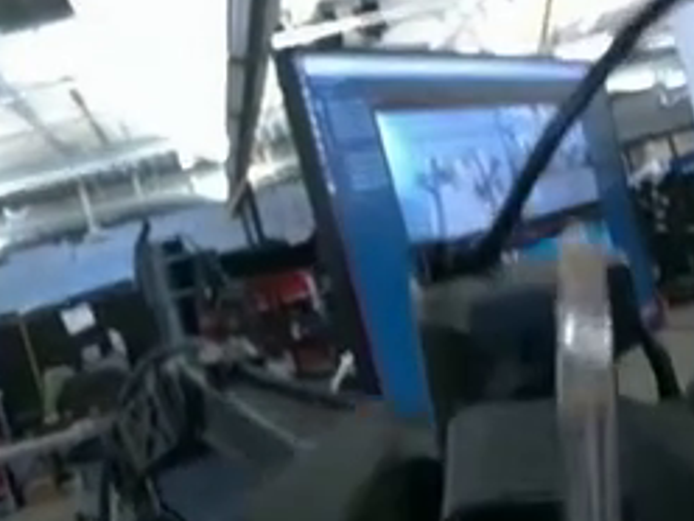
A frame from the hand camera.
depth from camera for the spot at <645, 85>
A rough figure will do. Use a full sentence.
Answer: The camera is separated from the spot at <645, 85> by 4.5 meters.
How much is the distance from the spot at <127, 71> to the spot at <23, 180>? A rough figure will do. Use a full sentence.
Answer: A straight line from the spot at <127, 71> to the spot at <23, 180> would be 0.9 meters long.
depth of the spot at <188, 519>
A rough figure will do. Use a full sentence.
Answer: Relative to the camera, the spot at <188, 519> sits at a depth of 0.5 meters.
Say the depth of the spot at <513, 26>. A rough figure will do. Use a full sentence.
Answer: The spot at <513, 26> appears at a camera distance of 5.1 meters.
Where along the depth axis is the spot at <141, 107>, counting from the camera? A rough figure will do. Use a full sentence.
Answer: From the lens, the spot at <141, 107> is about 5.5 meters away.
